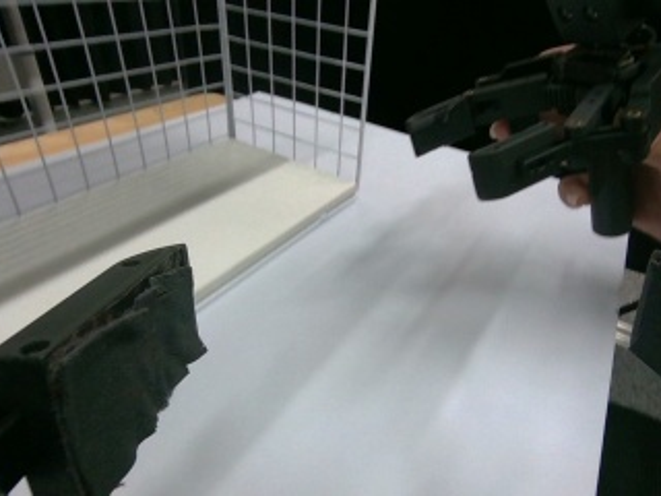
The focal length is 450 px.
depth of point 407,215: 0.390 m
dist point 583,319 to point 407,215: 0.163 m
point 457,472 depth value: 0.204 m
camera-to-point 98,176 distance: 0.400 m
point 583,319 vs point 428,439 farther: point 583,319
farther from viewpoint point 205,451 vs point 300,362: point 300,362
